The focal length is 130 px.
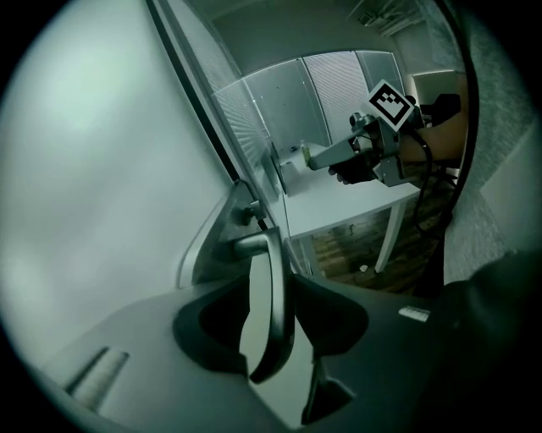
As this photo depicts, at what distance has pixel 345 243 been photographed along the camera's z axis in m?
1.044

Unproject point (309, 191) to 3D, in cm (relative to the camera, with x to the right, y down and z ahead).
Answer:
(19.4, -11.9, 63.6)

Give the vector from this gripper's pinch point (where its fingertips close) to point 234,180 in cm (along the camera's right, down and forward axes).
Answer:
(-7.2, -11.1, 9.8)

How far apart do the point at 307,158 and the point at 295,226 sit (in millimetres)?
679

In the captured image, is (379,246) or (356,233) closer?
(379,246)

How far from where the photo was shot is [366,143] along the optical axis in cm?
16.0

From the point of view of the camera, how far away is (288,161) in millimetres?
1291

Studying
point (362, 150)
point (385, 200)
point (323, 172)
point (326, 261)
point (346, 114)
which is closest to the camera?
point (362, 150)

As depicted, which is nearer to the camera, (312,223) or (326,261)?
(312,223)

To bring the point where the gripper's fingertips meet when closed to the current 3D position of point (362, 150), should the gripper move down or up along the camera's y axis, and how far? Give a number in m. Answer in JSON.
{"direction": "up", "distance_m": 0.158}

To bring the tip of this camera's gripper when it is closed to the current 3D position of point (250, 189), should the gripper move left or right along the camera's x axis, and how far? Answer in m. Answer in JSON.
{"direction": "left", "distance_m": 0.047}

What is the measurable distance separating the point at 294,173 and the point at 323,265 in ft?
2.551

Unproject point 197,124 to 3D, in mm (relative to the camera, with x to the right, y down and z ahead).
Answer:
(-107, -130, 146)

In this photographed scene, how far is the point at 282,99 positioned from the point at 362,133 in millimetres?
2553

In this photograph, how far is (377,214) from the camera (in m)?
1.130

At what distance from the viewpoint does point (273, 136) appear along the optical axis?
2200 millimetres

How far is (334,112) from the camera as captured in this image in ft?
6.447

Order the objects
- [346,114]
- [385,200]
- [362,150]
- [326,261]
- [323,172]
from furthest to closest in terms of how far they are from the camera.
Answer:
[346,114]
[326,261]
[323,172]
[385,200]
[362,150]

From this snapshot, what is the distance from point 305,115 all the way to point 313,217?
2.483m

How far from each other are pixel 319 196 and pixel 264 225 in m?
0.395

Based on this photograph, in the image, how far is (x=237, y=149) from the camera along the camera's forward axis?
211 millimetres

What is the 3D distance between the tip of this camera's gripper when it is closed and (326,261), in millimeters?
1042

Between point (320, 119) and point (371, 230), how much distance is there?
7.412 feet

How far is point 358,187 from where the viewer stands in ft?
1.642

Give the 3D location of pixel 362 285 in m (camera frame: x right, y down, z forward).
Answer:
(0.630, 0.492, 0.708)

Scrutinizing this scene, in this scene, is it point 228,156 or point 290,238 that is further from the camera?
point 290,238

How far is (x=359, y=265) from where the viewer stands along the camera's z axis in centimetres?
83.4
